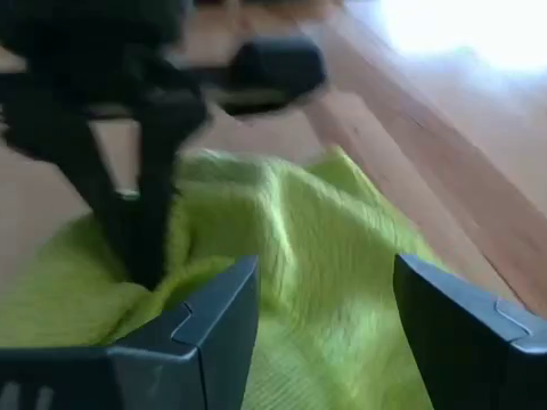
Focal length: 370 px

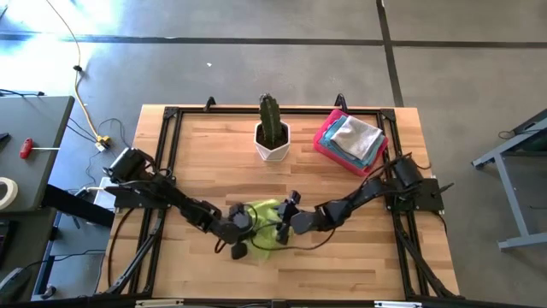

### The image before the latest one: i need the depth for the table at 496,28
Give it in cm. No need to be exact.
32

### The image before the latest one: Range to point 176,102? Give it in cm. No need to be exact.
15

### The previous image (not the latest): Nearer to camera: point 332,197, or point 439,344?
point 439,344

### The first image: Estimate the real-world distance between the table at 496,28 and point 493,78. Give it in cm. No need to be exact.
9

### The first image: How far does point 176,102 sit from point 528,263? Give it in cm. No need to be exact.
17

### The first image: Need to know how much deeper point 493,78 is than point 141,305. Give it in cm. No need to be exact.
11

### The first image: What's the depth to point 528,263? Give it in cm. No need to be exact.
16

